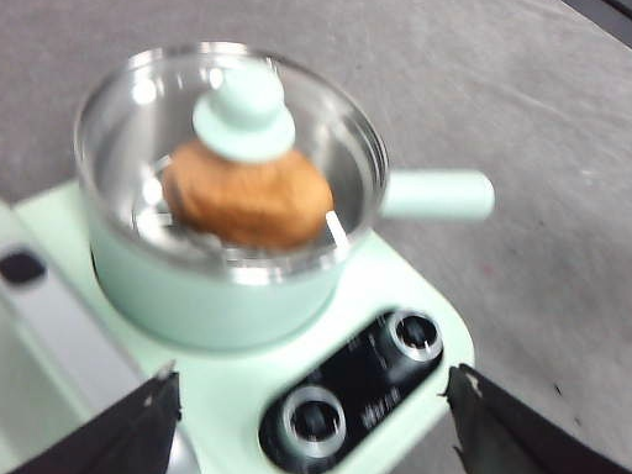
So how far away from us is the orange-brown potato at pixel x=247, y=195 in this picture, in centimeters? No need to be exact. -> 29
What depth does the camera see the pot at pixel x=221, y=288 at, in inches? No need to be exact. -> 10
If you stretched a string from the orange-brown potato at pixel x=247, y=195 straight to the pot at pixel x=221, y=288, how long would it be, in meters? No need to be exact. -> 0.06
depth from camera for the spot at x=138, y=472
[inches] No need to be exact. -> 4
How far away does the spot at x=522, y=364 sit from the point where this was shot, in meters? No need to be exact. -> 0.43
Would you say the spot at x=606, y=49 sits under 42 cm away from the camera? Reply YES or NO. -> NO.
